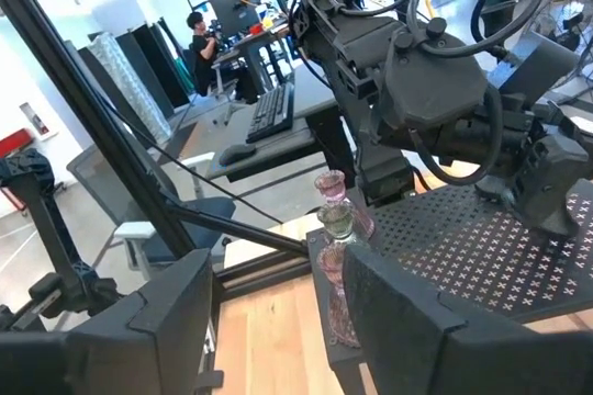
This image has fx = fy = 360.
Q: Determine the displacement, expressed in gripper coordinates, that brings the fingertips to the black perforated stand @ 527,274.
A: right: 9.9 inches; down: 5.0 inches; forward: 7.4 inches
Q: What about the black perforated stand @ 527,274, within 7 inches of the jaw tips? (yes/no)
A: no
